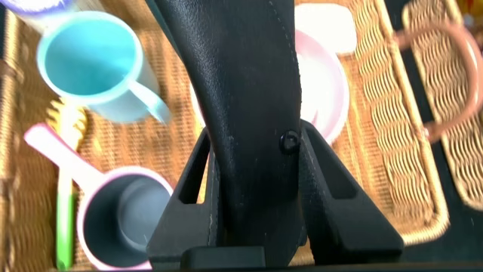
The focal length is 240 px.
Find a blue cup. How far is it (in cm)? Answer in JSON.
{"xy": [90, 64], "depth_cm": 24.8}
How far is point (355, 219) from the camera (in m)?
0.071
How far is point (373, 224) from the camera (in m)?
0.069
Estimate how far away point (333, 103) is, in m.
0.232
